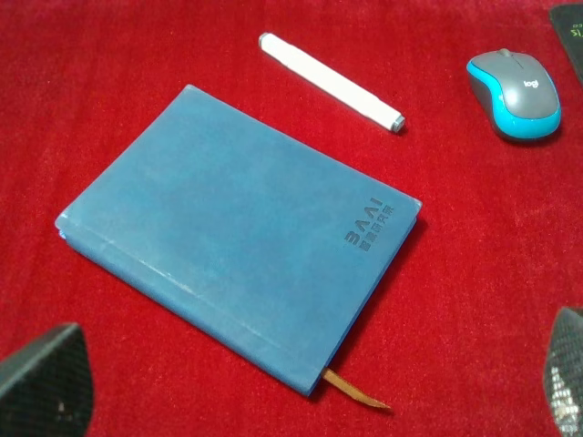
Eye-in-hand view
the move from the pen @ (x=330, y=82) to the notebook @ (x=241, y=232) in camera left/right, up/down, forward/back?
A: left: 67 mm / up: 124 mm / back: 86 mm
B: left: 67 mm / down: 124 mm / back: 86 mm
C: right: 67 mm / up: 124 mm / back: 86 mm
D: right: 67 mm / down: 124 mm / back: 86 mm

B

Is the pen @ (x=330, y=82) less broad than 8.2 mm?
A: Yes
B: No

B

